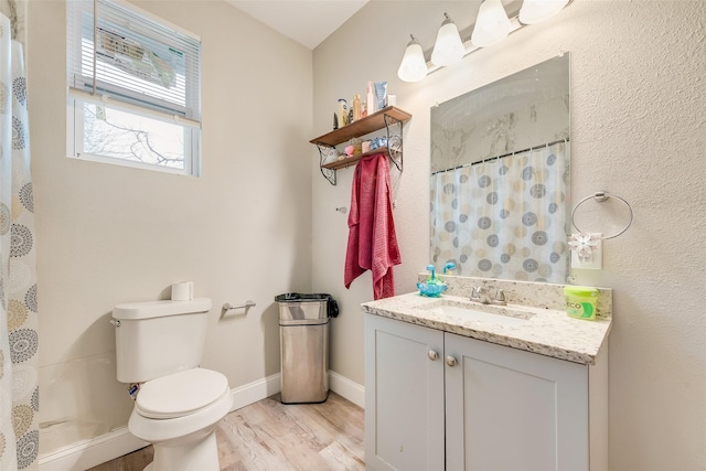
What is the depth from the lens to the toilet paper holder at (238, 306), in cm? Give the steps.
Edges: (221, 307), (255, 303)
Real size across the view ≈ 22.7 cm
Apparent size = sqrt((255 - 221)^2 + (307 - 303)^2) = 34 px
Focal length ≈ 290 px
Distance = focal length * real size / apparent size = 290 * 22.7 / 34 = 193.6 cm
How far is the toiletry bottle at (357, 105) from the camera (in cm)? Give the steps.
Edges: (356, 93), (356, 120)
Real size across the view ≈ 16.7 cm
Apparent size = 120 - 93 = 27 px
Distance = focal length * real size / apparent size = 290 * 16.7 / 27 = 179.4 cm
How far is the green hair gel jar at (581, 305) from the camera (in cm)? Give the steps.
Edges: (563, 292), (598, 292)
Real size across the view ≈ 12.5 cm
Apparent size = 598 - 563 = 35 px
Distance = focal length * real size / apparent size = 290 * 12.5 / 35 = 103.6 cm
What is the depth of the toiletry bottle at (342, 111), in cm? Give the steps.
Edges: (341, 98), (340, 128)
Real size across the view ≈ 19.4 cm
Apparent size = sqrt((341 - 340)^2 + (128 - 98)^2) = 30 px
Distance = focal length * real size / apparent size = 290 * 19.4 / 30 = 187.5 cm
